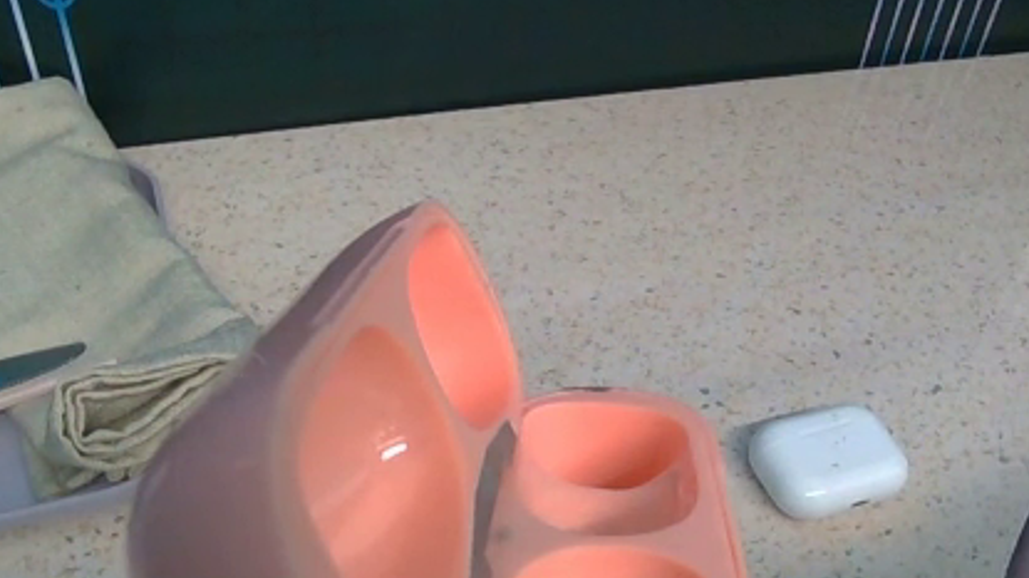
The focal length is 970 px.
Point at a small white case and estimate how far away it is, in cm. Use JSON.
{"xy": [826, 460], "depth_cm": 37.3}
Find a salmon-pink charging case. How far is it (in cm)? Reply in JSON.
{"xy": [393, 554], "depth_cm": 6.2}
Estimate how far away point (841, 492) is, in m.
0.37
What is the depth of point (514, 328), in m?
0.44
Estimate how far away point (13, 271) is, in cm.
39.8
